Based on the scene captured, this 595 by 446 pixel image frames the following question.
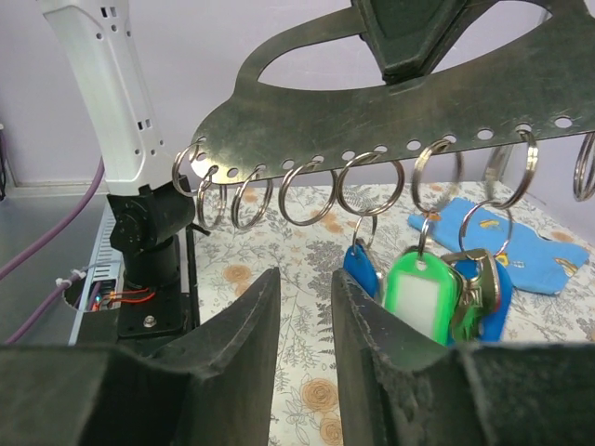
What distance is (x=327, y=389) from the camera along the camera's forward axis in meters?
0.418

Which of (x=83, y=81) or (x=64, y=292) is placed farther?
(x=64, y=292)

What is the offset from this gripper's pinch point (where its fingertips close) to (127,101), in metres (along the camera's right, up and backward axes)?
(-0.167, 0.138, -0.244)

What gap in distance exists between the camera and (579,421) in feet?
0.098

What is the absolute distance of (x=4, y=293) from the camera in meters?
0.495

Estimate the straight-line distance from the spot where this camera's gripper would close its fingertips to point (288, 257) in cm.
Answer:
46.2

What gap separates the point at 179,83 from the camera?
0.699 meters

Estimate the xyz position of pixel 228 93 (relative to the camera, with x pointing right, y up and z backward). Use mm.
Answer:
(-124, 233, -727)

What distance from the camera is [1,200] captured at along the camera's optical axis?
676mm

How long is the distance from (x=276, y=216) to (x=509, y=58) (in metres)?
0.597

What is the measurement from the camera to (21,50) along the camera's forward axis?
621mm

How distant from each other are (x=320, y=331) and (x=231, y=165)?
38.2 cm

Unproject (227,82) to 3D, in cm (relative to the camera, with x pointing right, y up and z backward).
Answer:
(-12.4, 24.9, -71.7)

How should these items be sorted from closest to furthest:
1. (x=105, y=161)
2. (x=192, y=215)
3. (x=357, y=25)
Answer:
(x=357, y=25) < (x=105, y=161) < (x=192, y=215)

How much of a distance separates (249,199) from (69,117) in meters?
0.333

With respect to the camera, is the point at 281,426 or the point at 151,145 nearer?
the point at 281,426

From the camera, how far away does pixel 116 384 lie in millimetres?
33

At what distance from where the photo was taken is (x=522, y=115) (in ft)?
0.366

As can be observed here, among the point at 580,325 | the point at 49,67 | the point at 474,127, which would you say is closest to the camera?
the point at 474,127

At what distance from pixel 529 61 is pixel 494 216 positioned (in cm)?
72.2

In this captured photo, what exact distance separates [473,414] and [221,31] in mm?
737

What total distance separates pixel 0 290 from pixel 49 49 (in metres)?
0.375

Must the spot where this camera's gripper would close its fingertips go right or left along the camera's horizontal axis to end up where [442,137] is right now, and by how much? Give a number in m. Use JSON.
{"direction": "right", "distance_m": 0.040}

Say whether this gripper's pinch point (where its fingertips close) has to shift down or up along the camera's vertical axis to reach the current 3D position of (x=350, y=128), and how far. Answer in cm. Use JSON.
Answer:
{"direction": "up", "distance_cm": 5.1}

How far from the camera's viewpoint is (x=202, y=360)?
68mm

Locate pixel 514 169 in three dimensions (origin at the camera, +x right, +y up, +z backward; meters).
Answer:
(0.501, 0.123, -0.911)

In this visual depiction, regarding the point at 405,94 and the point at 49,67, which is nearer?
the point at 405,94
